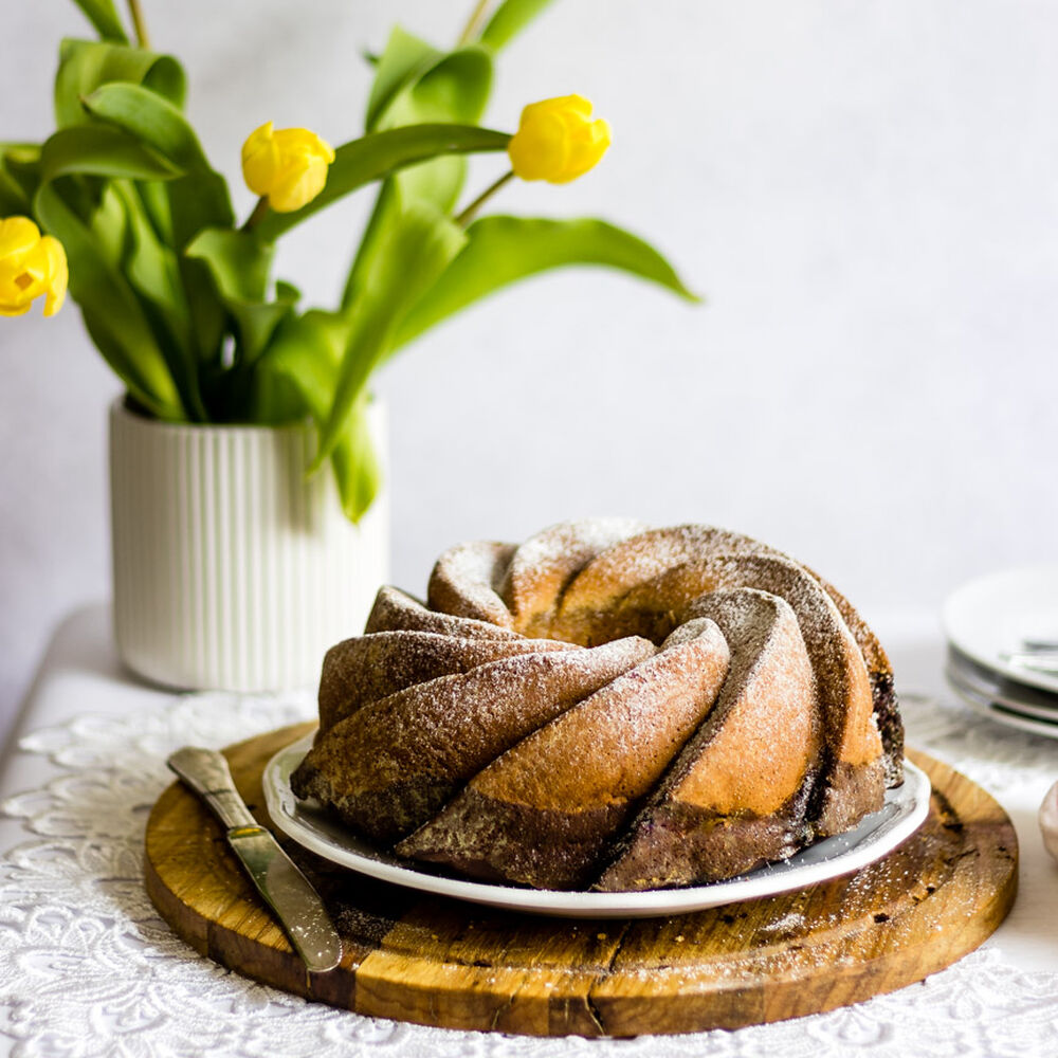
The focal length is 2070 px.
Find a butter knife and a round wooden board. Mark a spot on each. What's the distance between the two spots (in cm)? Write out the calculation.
Butter knife: pixel (263, 858), depth ≈ 82.5 cm
Round wooden board: pixel (602, 953), depth ≈ 75.5 cm
Difference in the image plane ≈ 13.5 cm
Depth difference = 82.5 - 75.5 = 7.0 cm
Straight-line distance = √(difference in the image plane² + depth difference²) = √(13.5² + 7.0²) = 15.2 cm
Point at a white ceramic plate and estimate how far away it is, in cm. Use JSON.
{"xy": [597, 905], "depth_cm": 74.0}
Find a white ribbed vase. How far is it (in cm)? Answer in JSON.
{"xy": [235, 552], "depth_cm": 109.3}
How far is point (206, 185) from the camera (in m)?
1.042
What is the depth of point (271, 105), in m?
1.339
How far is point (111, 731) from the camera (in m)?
1.031
